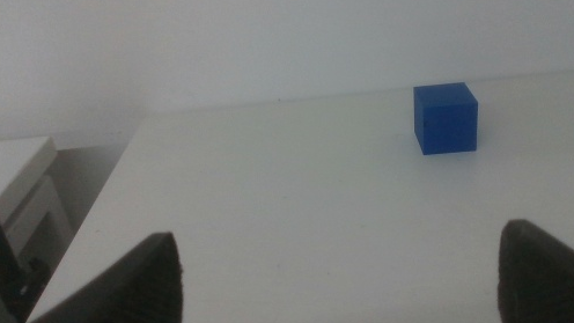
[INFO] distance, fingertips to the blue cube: 372 millimeters
